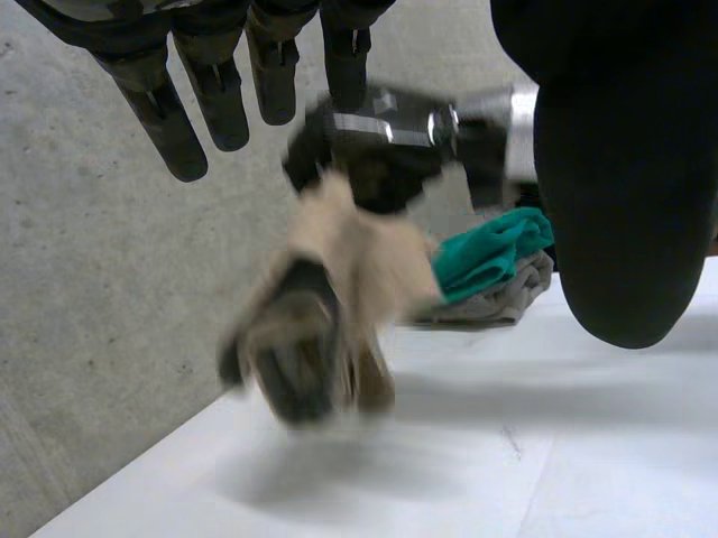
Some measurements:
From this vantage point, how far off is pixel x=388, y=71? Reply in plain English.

The range from the camera to pixel x=388, y=71 is 119.8 centimeters.

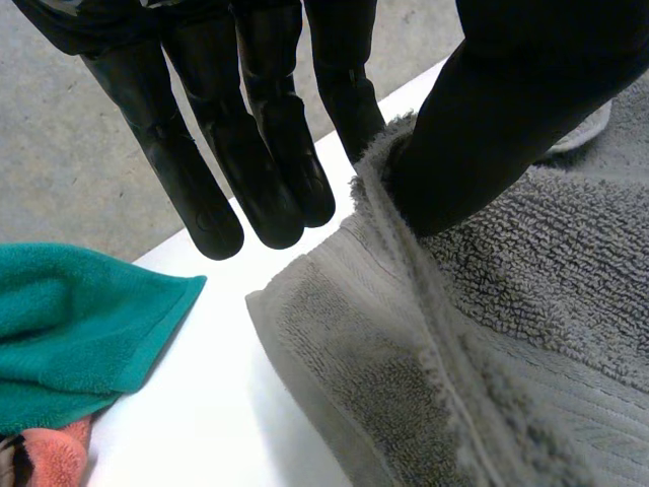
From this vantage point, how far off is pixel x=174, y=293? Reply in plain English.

The range from the camera to pixel x=174, y=293 is 39.4 centimeters.

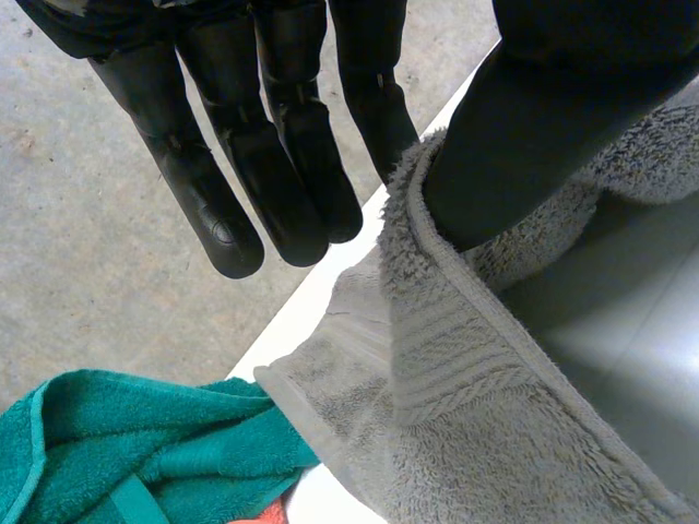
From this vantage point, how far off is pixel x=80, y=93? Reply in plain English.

The range from the camera to pixel x=80, y=93 is 57.1 centimeters.

